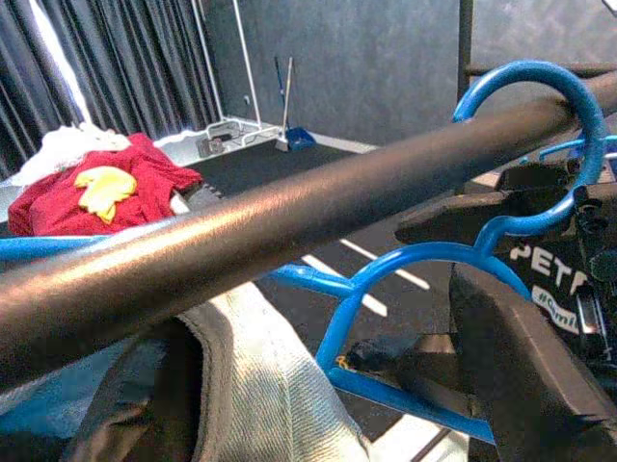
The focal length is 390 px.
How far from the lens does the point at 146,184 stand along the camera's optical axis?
110.3cm

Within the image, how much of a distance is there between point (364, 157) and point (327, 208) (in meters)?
0.017

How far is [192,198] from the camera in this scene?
45.87 inches

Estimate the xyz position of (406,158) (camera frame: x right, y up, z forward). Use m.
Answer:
(0.021, 0.016, 0.087)

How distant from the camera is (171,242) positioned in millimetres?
66

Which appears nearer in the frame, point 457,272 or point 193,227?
point 193,227

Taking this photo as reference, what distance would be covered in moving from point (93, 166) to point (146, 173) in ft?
0.602

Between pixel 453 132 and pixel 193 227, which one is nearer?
pixel 193 227

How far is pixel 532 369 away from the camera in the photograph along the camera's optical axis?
6.5 cm

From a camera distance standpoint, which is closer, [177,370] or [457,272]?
[177,370]

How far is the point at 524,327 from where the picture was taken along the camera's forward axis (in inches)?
2.76

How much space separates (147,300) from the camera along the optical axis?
64 millimetres

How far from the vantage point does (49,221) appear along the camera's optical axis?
1.039 m

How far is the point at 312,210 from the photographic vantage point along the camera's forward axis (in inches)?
2.97

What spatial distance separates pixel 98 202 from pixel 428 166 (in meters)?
1.165

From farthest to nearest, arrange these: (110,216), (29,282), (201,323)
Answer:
(110,216) → (201,323) → (29,282)

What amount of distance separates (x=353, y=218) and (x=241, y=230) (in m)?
0.024

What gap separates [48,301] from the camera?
60 mm

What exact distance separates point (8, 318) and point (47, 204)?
4.129 feet

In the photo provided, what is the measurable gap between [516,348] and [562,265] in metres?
0.541

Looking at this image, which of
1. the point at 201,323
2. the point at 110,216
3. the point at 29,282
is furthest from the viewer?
the point at 110,216

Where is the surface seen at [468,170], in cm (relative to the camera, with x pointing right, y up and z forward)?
(3.8, 1.5, 9.6)

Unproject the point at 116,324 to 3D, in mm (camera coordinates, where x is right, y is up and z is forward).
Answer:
(-32, -15, 63)
